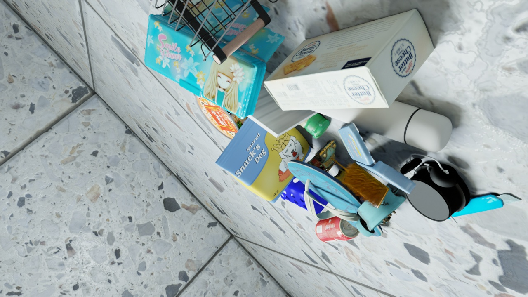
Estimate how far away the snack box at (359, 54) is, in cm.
49.4
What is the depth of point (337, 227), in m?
0.96
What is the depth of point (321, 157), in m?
0.76
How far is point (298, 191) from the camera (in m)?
0.87
